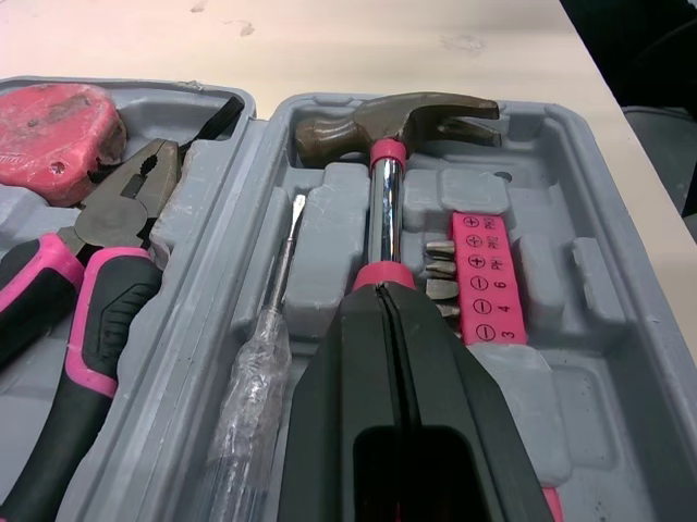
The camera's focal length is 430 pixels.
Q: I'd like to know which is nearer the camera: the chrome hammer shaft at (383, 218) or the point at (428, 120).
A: The chrome hammer shaft at (383, 218) is the nearer one.
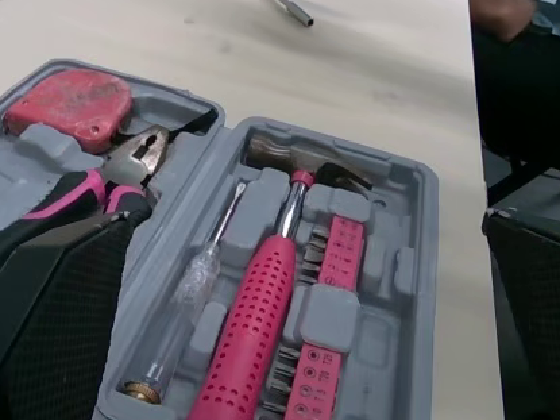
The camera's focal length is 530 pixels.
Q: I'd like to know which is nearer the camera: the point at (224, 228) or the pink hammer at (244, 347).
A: The pink hammer at (244, 347) is the nearer one.
